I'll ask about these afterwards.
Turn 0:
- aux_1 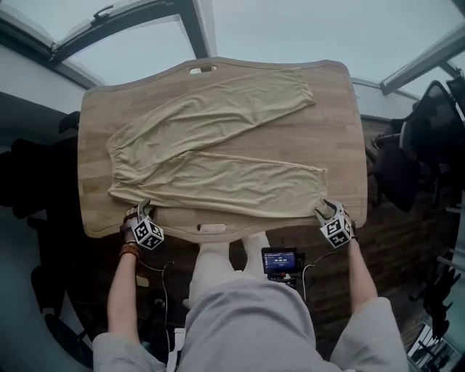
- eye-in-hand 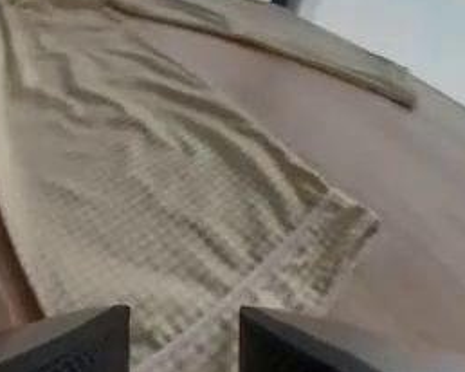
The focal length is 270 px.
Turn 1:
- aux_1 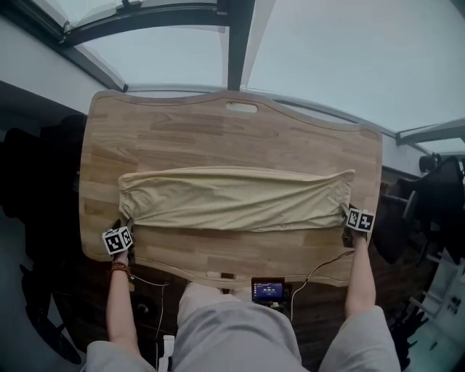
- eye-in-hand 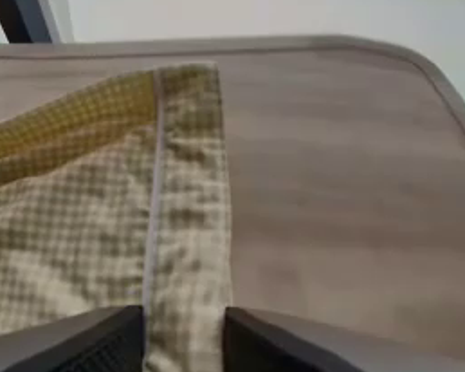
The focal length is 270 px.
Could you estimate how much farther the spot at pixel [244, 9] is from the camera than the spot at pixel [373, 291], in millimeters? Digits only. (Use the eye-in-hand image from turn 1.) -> 407
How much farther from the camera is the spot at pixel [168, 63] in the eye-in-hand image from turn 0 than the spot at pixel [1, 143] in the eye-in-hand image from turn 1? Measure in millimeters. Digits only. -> 160
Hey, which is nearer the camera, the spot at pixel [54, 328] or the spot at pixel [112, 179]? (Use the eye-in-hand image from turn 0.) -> spot at pixel [54, 328]
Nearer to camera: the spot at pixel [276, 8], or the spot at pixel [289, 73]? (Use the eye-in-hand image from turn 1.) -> spot at pixel [289, 73]
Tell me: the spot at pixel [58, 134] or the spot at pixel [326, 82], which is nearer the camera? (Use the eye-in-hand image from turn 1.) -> spot at pixel [58, 134]
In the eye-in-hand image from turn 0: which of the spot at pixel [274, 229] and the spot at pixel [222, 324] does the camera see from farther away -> spot at pixel [274, 229]
